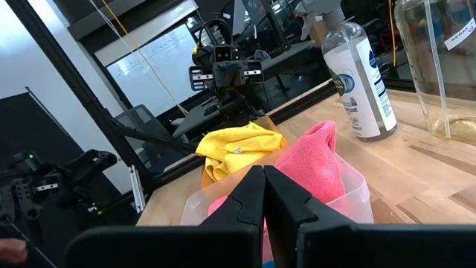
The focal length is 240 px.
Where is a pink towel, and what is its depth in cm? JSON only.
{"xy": [306, 163], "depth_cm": 31.3}
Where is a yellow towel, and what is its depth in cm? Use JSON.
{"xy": [233, 147], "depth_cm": 53.4}
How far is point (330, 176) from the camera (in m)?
0.30
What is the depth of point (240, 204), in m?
0.07
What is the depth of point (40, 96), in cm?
274.6
